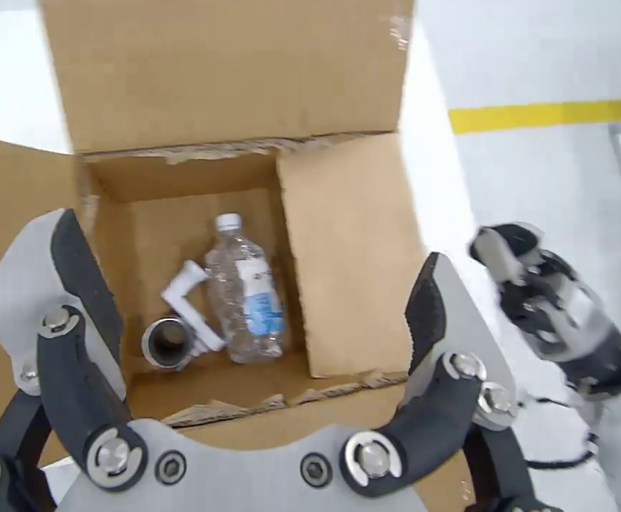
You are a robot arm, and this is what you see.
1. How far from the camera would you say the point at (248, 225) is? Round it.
About 45 centimetres.
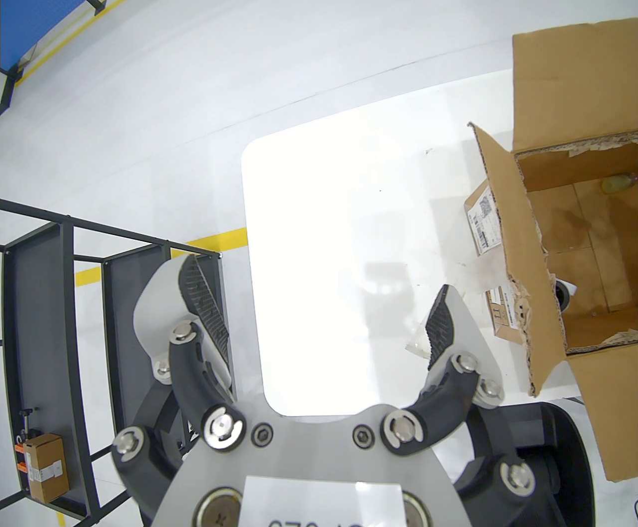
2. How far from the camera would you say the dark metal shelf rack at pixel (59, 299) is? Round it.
About 57 centimetres.
